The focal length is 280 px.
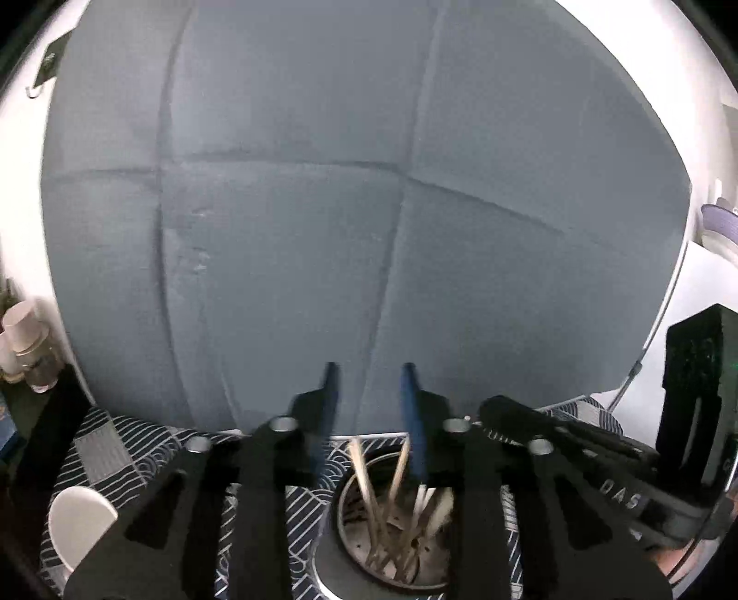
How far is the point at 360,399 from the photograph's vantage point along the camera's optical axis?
1.015 ft

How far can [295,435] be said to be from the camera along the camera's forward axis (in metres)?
0.08

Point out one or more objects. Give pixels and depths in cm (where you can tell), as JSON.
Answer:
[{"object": "round metal utensil holder", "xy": [350, 545]}, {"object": "large grey padded headboard", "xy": [322, 207], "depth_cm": 20.7}, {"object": "white spoon", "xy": [78, 521]}, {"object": "patterned cloth", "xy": [106, 447]}]

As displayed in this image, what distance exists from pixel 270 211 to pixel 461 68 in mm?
202

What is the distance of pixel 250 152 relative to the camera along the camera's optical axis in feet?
0.58

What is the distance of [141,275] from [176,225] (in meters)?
0.06

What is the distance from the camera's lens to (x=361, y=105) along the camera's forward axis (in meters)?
0.18

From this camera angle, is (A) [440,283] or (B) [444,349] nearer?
(A) [440,283]

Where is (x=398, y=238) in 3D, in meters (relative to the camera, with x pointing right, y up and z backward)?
(0.025, 0.051, -0.229)

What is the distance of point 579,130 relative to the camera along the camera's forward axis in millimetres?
208

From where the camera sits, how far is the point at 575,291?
0.30 metres

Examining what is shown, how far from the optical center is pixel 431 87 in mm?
177

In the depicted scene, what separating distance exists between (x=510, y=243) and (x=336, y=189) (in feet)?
0.57

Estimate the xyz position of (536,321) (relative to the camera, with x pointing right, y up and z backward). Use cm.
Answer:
(21.1, -2.5, -31.2)

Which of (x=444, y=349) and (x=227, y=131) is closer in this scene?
(x=227, y=131)

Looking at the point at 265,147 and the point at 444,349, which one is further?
the point at 444,349

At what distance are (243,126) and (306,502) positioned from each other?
35.9 centimetres

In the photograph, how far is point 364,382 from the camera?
0.30m
